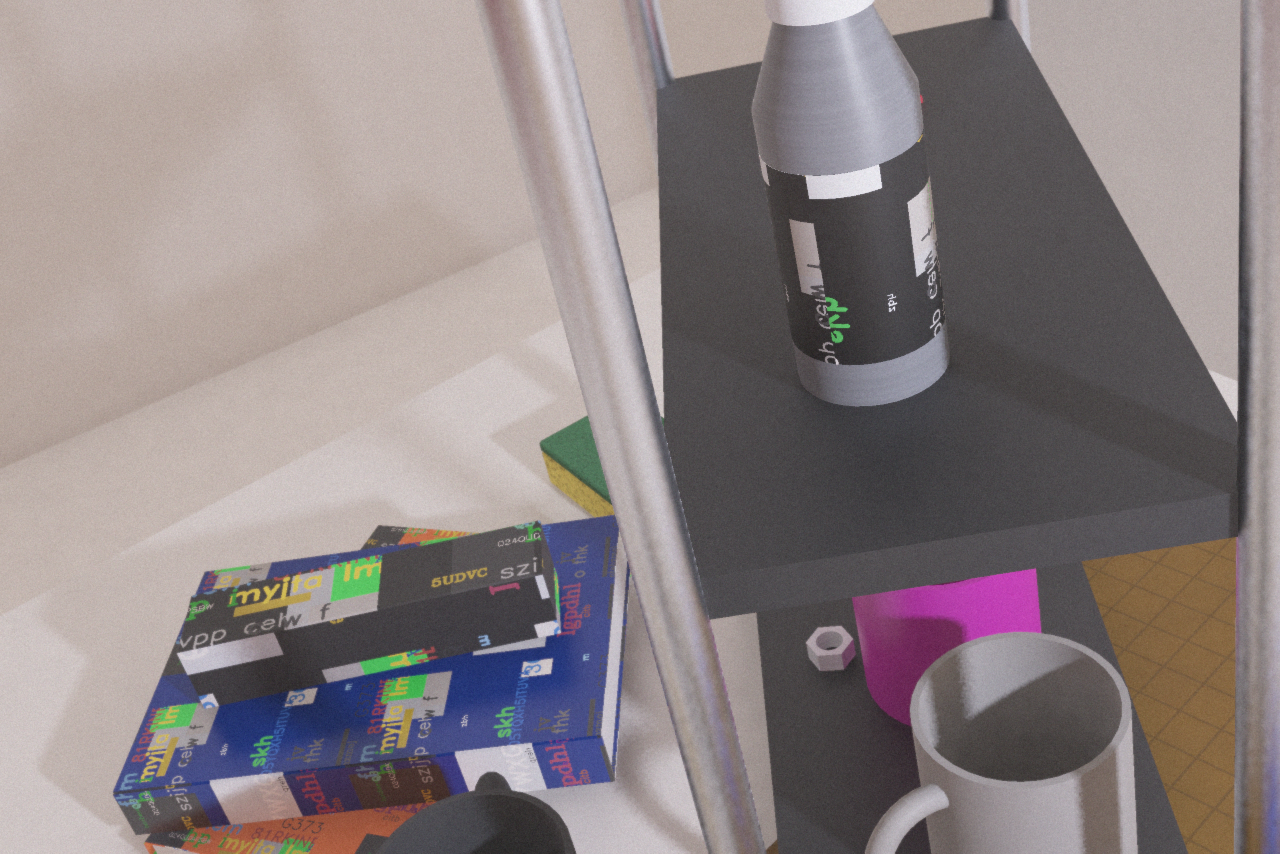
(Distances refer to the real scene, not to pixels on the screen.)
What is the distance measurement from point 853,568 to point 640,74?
1.156 feet

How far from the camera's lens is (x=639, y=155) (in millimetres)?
3131

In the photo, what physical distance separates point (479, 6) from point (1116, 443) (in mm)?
216

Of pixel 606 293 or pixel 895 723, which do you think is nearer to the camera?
pixel 606 293

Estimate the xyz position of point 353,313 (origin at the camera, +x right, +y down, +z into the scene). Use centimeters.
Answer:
(-54.5, -21.6, 298.6)

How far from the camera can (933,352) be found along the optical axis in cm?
47.1

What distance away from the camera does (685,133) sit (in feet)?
2.18

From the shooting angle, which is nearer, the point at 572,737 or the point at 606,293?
the point at 606,293

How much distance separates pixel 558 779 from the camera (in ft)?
2.32

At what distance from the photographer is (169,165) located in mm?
2704

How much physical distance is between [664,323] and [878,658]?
8.81 inches

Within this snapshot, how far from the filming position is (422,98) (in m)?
2.87

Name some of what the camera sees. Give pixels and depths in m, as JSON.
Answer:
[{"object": "nut", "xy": [828, 641], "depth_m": 0.746}]

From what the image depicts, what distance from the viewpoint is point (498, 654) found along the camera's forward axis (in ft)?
2.46

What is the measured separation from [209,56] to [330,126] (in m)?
0.25

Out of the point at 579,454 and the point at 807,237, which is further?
the point at 579,454

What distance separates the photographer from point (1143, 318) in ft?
1.58

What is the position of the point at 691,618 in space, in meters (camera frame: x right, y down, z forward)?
(0.014, 0.051, 0.422)
